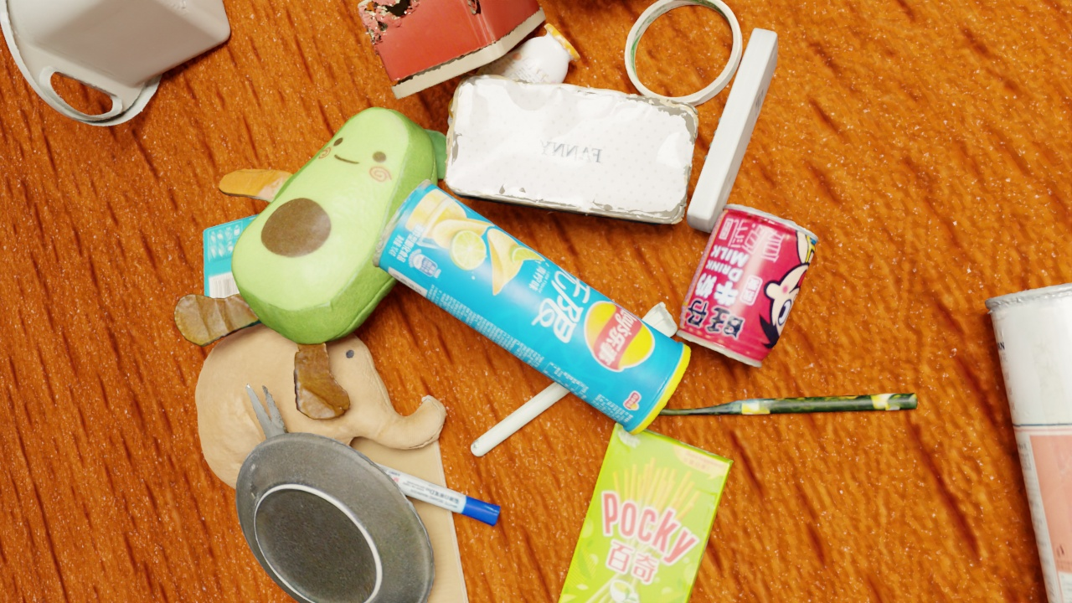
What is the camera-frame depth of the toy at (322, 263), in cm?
58.7
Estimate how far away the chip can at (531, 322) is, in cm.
51.7
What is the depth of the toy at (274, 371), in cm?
62.9
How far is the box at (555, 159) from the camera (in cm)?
53.9
